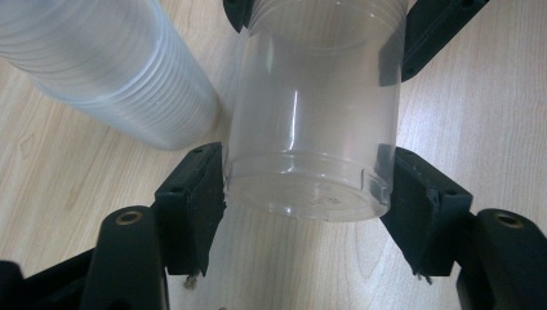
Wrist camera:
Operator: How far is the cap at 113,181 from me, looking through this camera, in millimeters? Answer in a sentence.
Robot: I can't spot any cap.
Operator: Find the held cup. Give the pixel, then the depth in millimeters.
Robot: 110,71, 120 millimetres
